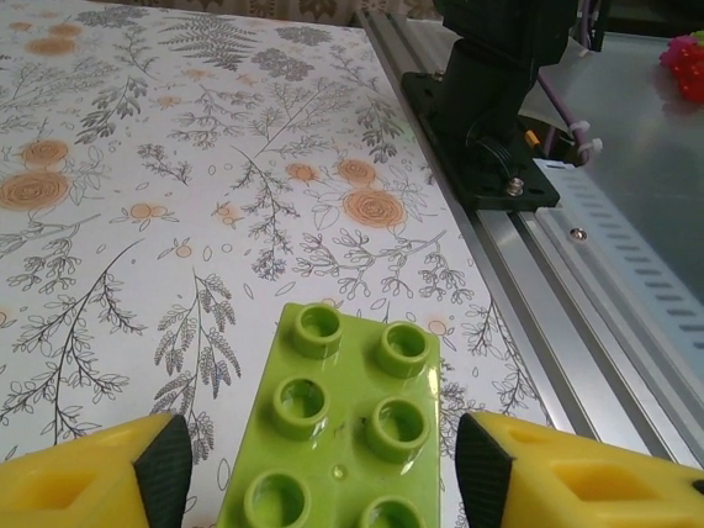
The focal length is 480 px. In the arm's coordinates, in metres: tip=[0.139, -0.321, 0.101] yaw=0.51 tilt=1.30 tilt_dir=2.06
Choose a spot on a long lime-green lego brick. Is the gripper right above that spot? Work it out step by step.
Long lime-green lego brick: at (347, 395)
Spot straight below the gripper: (322, 435)
Gap right in the picture ~ 0.003 m
Gap up in the picture ~ -0.001 m
Picture right, in the arm's axes = (cos(yaw), sin(yaw)) = (cos(0.51), sin(0.51)) = (0.873, 0.488)
Picture up, in the arm's axes = (-sin(yaw), cos(yaw)) = (-0.488, 0.873)
Move = gap right * picture right + gap up * picture up = 0.003 * (0.873, 0.488) + (-0.001) * (-0.488, 0.873) = (0.003, 0.001) m
Goal = tip + move = (0.139, -0.321) + (0.003, 0.001) = (0.142, -0.320) m
Length of the move = sqrt(0.003**2 + 0.001**2) = 0.003 m
Lined up (within 0.02 m)? 0.003 < 0.02, so yes
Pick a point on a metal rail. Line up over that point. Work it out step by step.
Metal rail: at (605, 284)
Spot straight below the gripper: (322, 435)
Gap right in the picture ~ 0.176 m
Gap up in the picture ~ 0.151 m
Picture right, in the arm's axes = (cos(yaw), sin(yaw)) = (cos(0.51), sin(0.51)) = (0.873, 0.488)
Picture up, in the arm's axes = (-sin(yaw), cos(yaw)) = (-0.488, 0.873)
Move = gap right * picture right + gap up * picture up = 0.176 * (0.873, 0.488) + 0.151 * (-0.488, 0.873) = (0.080, 0.218) m
Goal = tip + move = (0.139, -0.321) + (0.080, 0.218) = (0.219, -0.103) m
Length of the move = sqrt(0.080**2 + 0.218**2) = 0.232 m
Lined up before the move (within 0.02 m)? 0.232 >= 0.02, so no
